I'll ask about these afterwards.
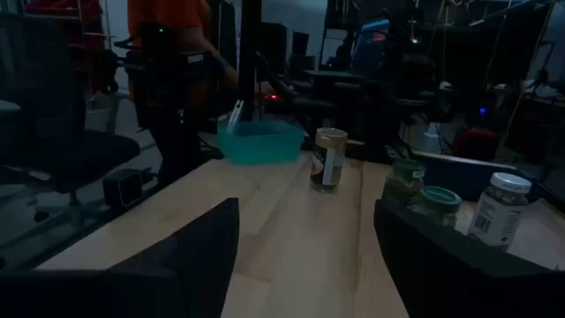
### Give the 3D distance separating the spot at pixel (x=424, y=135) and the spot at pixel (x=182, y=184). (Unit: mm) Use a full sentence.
A straight line from the spot at pixel (x=424, y=135) to the spot at pixel (x=182, y=184) would be 4899 mm long.

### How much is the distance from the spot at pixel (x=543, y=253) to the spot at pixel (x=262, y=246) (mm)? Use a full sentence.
distance from the spot at pixel (x=543, y=253) to the spot at pixel (x=262, y=246) is roughly 417 mm

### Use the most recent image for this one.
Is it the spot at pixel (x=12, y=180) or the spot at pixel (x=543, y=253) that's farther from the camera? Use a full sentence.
Of the spot at pixel (x=12, y=180) and the spot at pixel (x=543, y=253), the more remote from the camera is the spot at pixel (x=12, y=180).

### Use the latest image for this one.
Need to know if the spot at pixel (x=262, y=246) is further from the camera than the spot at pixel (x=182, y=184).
no

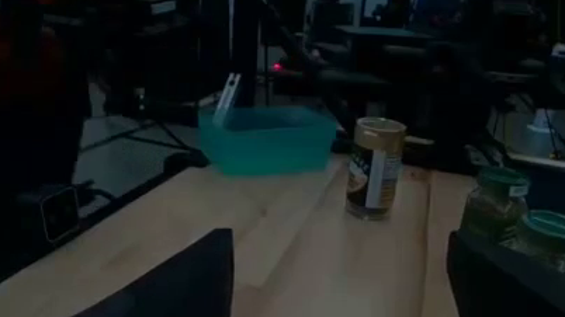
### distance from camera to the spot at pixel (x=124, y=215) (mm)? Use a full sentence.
The camera depth at the spot at pixel (x=124, y=215) is 507 mm.

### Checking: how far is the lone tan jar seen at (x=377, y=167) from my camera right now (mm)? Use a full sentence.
The camera's distance to the lone tan jar seen at (x=377, y=167) comes out to 516 mm.

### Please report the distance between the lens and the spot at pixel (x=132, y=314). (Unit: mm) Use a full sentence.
In this image, the depth of the spot at pixel (x=132, y=314) is roughly 66 mm.

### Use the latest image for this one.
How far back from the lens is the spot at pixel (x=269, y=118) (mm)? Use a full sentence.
In camera coordinates, the spot at pixel (x=269, y=118) has a depth of 742 mm.

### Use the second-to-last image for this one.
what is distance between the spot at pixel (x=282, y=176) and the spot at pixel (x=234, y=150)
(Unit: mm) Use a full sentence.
The straight-line distance between the spot at pixel (x=282, y=176) and the spot at pixel (x=234, y=150) is 125 mm.

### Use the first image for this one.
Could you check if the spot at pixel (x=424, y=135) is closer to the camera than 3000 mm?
no

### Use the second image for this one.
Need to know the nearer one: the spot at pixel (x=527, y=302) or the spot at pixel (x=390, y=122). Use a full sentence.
Weighing the spot at pixel (x=527, y=302) against the spot at pixel (x=390, y=122) for camera distance, the nearer is the spot at pixel (x=527, y=302).

